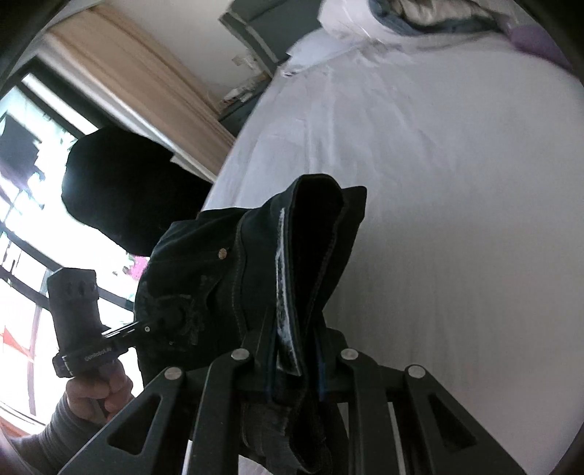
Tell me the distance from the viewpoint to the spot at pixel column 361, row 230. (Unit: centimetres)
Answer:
Close to 23.3 cm.
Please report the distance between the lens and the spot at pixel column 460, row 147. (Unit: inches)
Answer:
I'd estimate 7.8 in.
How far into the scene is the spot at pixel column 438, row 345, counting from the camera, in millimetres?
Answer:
The spot at pixel column 438, row 345 sits about 136 mm away.
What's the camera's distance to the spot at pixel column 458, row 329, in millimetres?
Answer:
About 132 mm.
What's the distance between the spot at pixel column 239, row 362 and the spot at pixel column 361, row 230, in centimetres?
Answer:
About 19.6 cm, straight-line.
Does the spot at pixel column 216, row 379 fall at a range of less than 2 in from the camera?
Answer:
Nope
